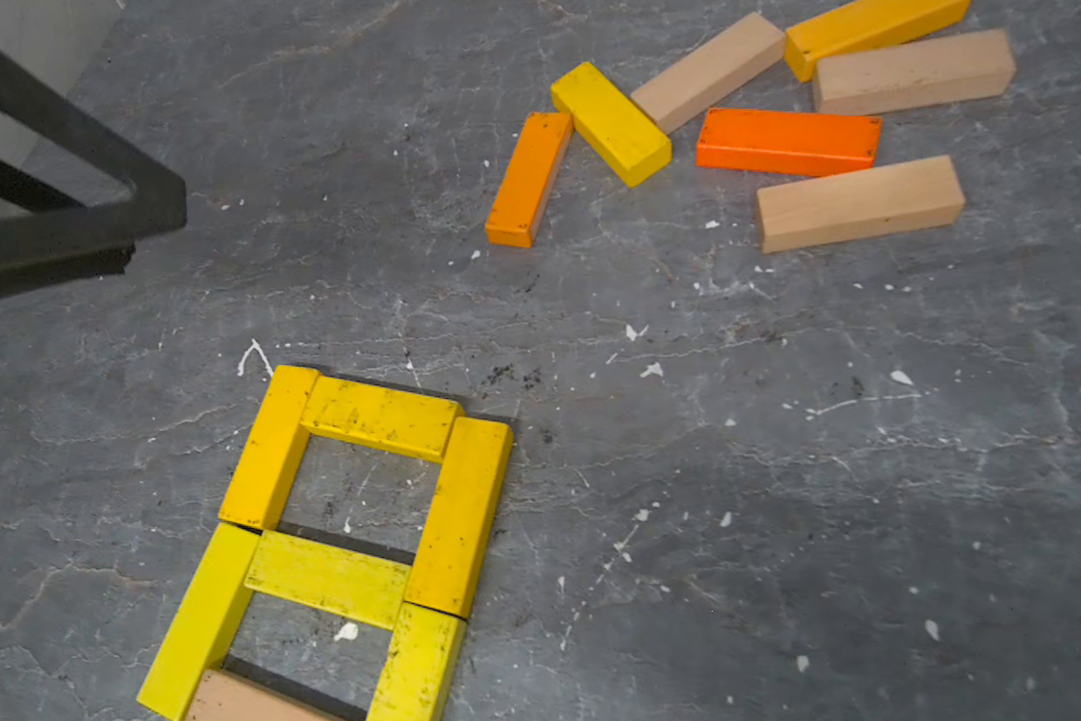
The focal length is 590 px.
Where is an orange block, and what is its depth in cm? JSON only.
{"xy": [771, 142], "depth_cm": 32.1}
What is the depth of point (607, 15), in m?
0.413
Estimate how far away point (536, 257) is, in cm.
34.8
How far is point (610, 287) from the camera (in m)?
0.327
